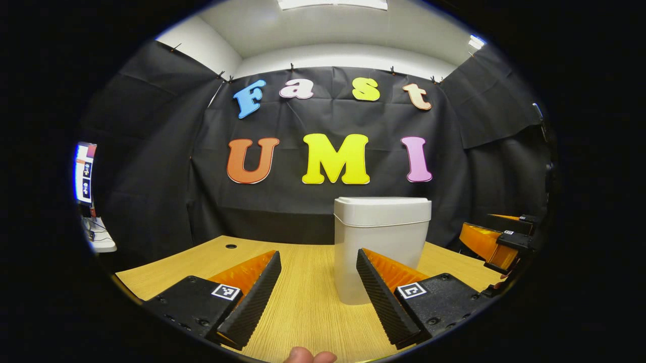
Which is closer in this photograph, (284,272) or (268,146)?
(284,272)

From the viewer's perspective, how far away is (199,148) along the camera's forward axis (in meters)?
0.710

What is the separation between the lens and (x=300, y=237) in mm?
745

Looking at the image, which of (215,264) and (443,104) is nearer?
(215,264)

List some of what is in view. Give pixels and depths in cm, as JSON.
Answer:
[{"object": "wooden table", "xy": [308, 302], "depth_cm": 27.2}, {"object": "white bin", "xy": [382, 242], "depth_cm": 24.0}, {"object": "small square black-and-white marker tag", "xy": [225, 291], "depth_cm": 5.9}]

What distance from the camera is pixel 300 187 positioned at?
771 mm

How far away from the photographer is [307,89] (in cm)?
83.7

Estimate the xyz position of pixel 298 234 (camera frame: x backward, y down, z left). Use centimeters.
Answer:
(-74.5, 28.0, 11.0)

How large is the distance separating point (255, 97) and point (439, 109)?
121.5 centimetres

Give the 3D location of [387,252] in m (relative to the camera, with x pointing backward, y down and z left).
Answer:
(-0.240, 0.135, -0.114)

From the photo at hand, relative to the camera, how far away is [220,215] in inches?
28.76

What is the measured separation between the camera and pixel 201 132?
720 millimetres

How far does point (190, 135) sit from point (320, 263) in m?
0.987

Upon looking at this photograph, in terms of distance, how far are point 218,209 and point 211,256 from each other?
14.85 inches

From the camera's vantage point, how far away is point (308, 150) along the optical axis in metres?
0.790

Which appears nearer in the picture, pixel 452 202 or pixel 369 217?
pixel 369 217

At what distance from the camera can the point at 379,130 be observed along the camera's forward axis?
79.3cm

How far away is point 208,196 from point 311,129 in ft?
2.273
